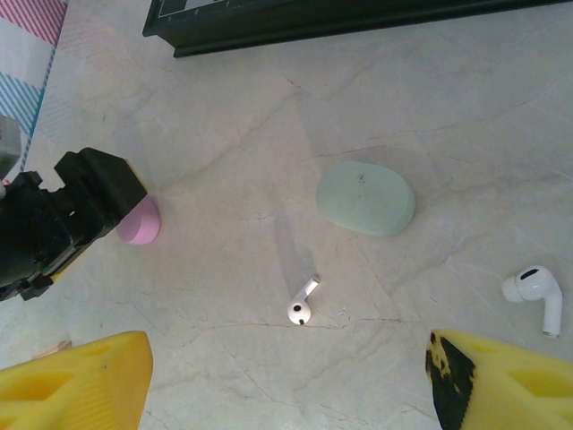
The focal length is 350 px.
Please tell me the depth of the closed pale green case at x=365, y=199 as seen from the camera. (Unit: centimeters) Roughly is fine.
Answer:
approximately 20 cm
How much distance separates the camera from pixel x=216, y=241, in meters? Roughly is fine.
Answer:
approximately 0.30 m
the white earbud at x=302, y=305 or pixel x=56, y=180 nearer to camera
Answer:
the white earbud at x=302, y=305
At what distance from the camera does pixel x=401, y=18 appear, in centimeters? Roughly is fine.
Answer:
approximately 24 cm
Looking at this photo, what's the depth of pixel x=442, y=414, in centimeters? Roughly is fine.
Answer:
approximately 9 cm
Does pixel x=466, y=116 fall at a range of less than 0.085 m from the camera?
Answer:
no
